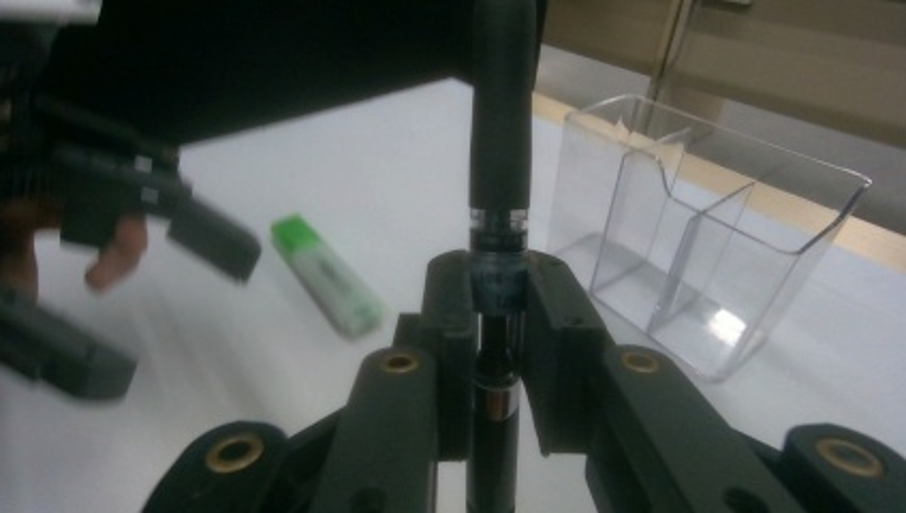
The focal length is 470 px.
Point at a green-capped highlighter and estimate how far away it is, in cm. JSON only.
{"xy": [347, 302], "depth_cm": 26.3}
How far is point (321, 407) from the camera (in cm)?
22.7
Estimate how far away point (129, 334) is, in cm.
26.0
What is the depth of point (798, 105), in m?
1.398
